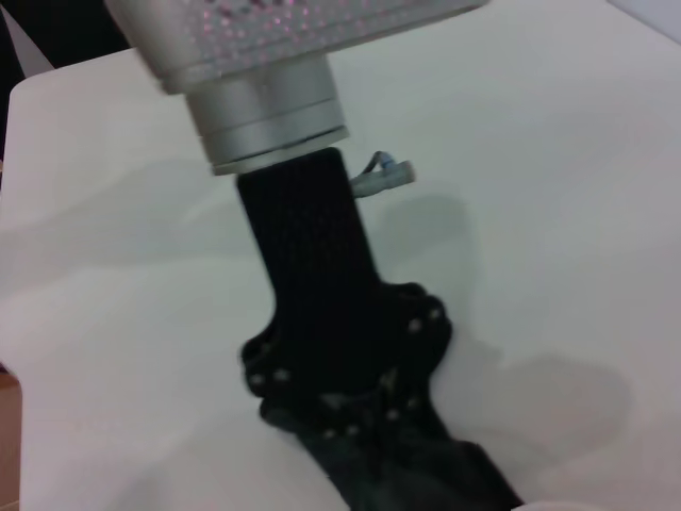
Taking depth into account, what's the distance between the point at (55, 247) and the point at (458, 374)? 12.0 inches.
Which would the camera see as farther away: the point at (37, 423) or the point at (55, 247)? The point at (55, 247).
The point at (171, 347) vs the point at (638, 36): is the first one farther from the camera? Write 1 for yes and 0 for no. 0
